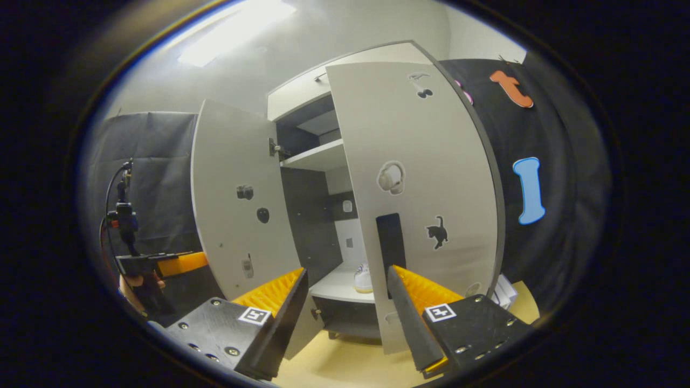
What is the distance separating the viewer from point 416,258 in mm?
251

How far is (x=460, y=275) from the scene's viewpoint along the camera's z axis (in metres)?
0.229

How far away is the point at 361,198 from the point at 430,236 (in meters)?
0.131

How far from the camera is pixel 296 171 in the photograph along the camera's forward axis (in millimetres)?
538

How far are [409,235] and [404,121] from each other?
0.212 metres

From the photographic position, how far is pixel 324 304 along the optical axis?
1.548 feet

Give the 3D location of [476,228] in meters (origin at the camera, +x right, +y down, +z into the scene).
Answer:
(0.216, 0.056, 0.225)

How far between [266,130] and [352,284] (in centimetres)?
56.4

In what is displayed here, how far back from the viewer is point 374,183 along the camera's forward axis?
268mm

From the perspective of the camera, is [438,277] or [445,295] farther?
[438,277]

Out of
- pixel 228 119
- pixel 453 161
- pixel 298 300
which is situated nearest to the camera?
pixel 298 300

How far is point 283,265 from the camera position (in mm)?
382

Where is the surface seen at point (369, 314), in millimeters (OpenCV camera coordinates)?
(83, 476, 489)

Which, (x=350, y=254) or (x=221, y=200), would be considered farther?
(x=350, y=254)

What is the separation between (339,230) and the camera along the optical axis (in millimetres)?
689

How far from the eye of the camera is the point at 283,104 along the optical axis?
0.425 meters

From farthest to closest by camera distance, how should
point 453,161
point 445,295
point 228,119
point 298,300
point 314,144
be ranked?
point 314,144 > point 228,119 > point 453,161 > point 298,300 > point 445,295

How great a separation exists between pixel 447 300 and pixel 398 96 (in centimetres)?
33.2

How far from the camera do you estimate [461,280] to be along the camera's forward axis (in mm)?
227

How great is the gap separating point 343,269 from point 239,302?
57.0 centimetres

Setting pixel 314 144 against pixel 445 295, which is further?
pixel 314 144

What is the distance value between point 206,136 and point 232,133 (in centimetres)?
7.2

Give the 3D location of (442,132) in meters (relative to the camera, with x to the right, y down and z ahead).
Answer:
(0.160, -0.124, 0.239)
